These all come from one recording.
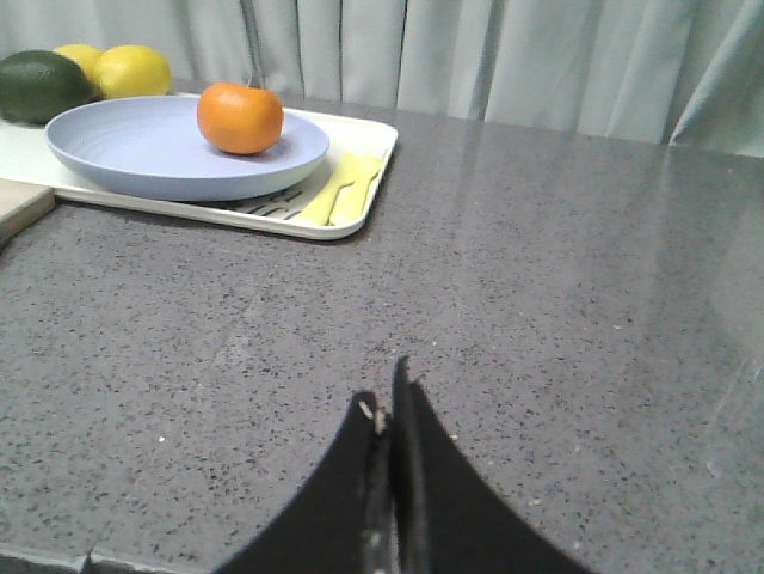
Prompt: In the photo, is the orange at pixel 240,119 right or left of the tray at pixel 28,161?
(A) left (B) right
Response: B

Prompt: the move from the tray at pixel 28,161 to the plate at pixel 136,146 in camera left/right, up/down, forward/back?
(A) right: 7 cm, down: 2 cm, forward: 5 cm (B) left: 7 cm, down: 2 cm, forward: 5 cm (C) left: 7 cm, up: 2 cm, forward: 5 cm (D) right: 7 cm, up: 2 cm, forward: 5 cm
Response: D

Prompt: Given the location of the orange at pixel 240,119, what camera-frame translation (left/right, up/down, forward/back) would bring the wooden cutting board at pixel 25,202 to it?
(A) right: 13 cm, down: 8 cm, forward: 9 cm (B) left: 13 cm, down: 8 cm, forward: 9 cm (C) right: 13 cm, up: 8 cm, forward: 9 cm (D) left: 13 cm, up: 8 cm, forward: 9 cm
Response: C

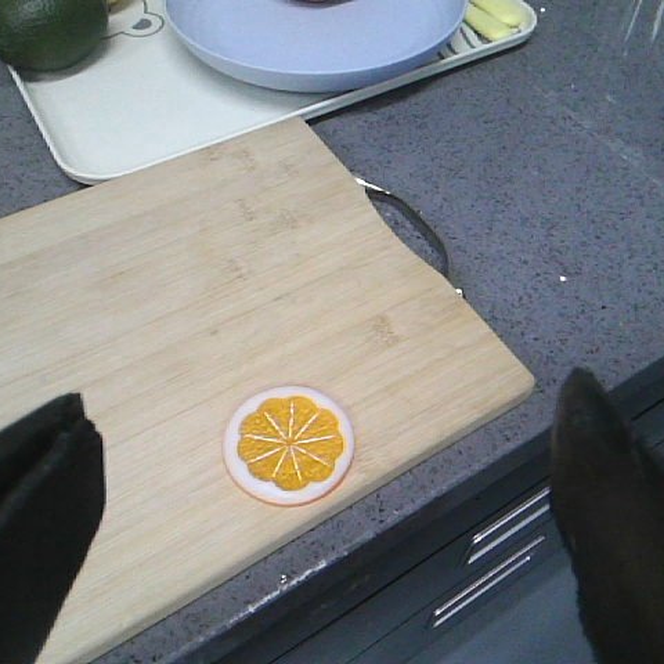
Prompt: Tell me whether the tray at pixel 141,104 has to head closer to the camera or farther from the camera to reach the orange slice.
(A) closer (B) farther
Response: A

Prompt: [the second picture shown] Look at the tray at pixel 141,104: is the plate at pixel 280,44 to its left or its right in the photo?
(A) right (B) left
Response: A

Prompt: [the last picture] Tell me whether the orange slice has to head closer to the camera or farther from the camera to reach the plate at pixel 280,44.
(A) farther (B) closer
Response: A

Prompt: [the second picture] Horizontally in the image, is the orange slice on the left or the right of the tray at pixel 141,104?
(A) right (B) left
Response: A

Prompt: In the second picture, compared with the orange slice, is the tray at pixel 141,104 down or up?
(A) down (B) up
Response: B

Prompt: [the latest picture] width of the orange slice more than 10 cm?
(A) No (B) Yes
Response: A

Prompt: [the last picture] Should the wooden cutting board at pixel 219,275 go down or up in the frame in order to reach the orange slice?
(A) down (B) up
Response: A

